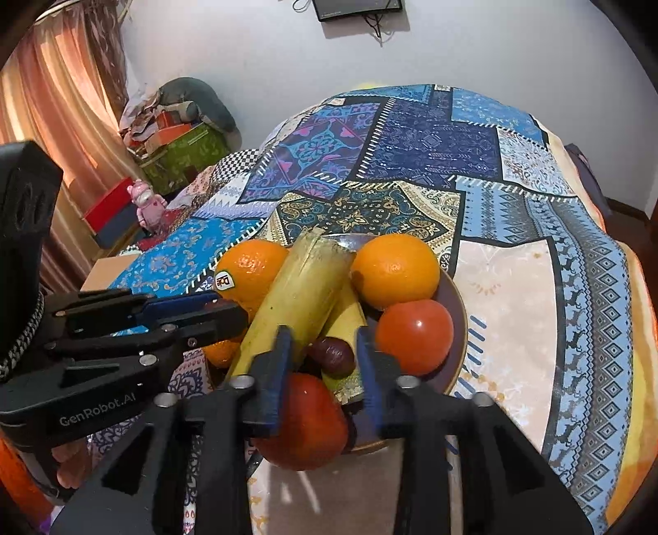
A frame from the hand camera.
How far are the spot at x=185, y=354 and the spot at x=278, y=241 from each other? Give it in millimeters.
Roughly 148 mm.

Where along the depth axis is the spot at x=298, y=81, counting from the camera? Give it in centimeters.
Roughly 107 cm.

